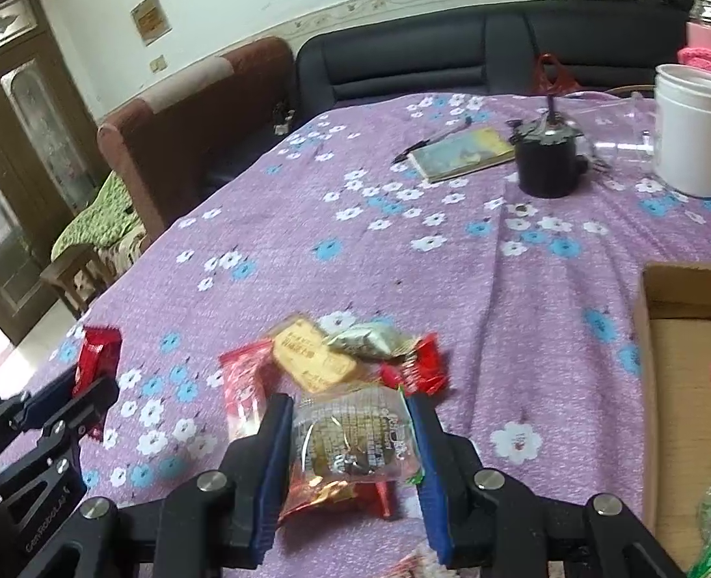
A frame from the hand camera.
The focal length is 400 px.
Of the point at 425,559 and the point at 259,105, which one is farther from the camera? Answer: The point at 259,105.
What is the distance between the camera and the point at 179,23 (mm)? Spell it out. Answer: One thousand seven hundred ninety millimetres.
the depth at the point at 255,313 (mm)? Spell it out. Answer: Three hundred fifteen millimetres.
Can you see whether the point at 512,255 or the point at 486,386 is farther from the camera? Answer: The point at 512,255.
